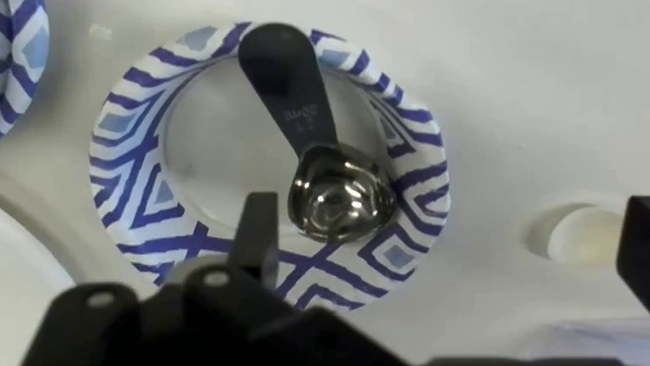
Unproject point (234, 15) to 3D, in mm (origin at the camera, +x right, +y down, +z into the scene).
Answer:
(-37, -69, 260)

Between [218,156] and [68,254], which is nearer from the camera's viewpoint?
[218,156]

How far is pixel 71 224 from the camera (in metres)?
0.324

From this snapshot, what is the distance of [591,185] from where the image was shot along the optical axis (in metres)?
0.305

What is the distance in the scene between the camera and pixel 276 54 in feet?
0.742

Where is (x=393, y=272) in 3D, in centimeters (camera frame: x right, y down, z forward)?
(3.1, 4.0, 29.0)

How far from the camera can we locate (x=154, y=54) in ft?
0.767

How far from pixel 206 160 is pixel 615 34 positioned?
18.6 cm

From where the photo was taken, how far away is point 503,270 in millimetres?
336

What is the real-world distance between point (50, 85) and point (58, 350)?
8.36 inches

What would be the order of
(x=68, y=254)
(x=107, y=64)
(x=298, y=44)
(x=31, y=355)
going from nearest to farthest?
(x=31, y=355) → (x=298, y=44) → (x=107, y=64) → (x=68, y=254)

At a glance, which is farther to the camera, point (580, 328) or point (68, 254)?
point (580, 328)

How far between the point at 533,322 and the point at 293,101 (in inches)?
7.96

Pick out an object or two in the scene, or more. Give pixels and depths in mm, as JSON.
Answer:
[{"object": "metal spoon", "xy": [315, 134], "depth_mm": 256}, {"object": "pale spoon", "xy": [584, 237], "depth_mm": 317}, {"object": "patterned bowl", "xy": [132, 155], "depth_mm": 271}]

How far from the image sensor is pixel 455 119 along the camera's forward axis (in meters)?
0.286

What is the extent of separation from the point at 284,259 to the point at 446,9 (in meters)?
0.139

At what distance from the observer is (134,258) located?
0.289 meters

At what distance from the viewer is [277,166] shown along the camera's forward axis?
30.0cm
